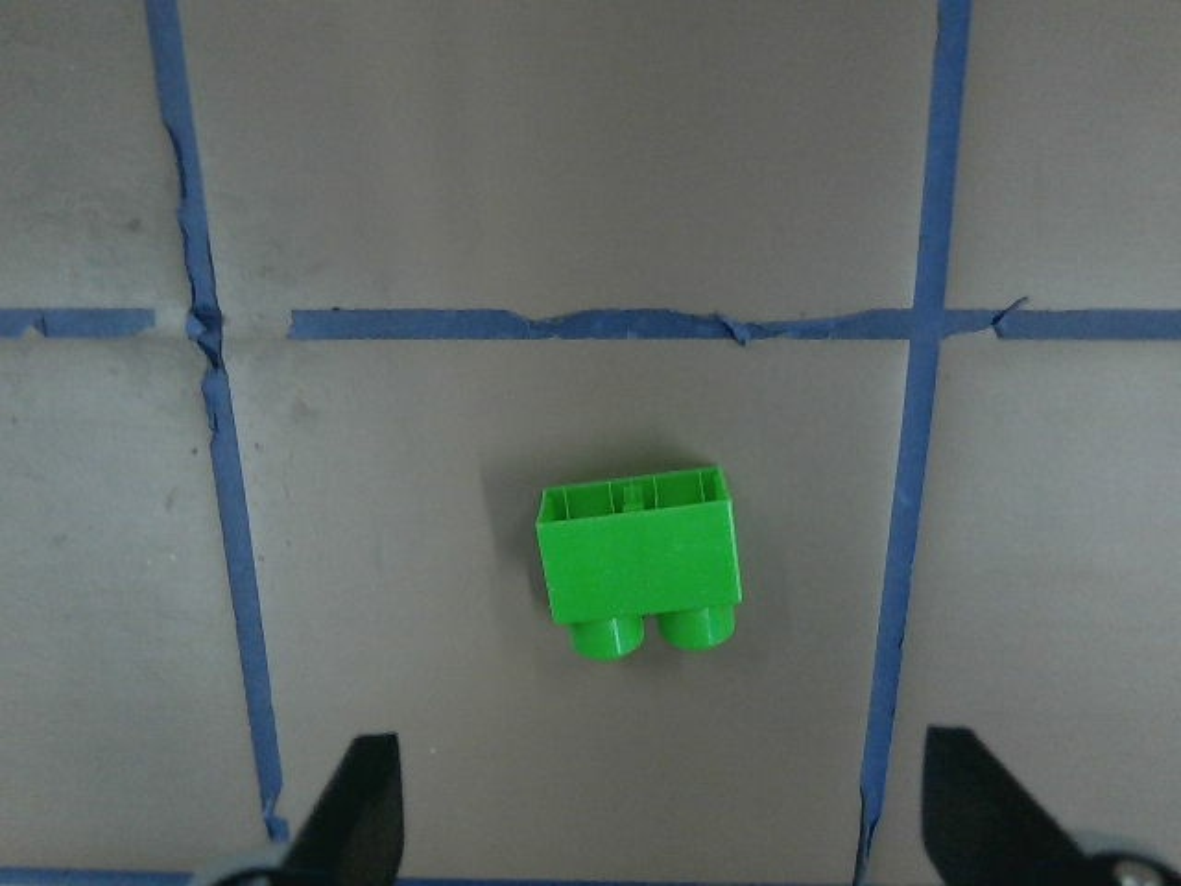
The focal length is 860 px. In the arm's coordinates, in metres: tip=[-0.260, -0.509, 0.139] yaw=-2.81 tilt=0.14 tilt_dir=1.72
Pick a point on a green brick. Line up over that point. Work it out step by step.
Green brick: at (637, 571)
Going straight down, the gripper lands at: (640, 534)
Gap right in the picture ≈ -0.001 m
Gap up in the picture ≈ -0.013 m
Picture right, in the arm's axes = (cos(yaw), sin(yaw)) = (cos(-2.81), sin(-2.81)) = (-0.946, -0.326)
Picture up, in the arm's axes = (-sin(yaw), cos(yaw)) = (0.326, -0.946)
Move = gap right * picture right + gap up * picture up = -0.001 * (-0.946, -0.326) + (-0.013) * (0.326, -0.946) = (-0.003, 0.013) m
Goal = tip + move = (-0.260, -0.509) + (-0.003, 0.013) = (-0.263, -0.496) m
Length of the move = sqrt((-0.003)^2 + 0.013^2) = 0.013 m
Already lined up (within 0.02 m)? 0.013 < 0.02, so yes
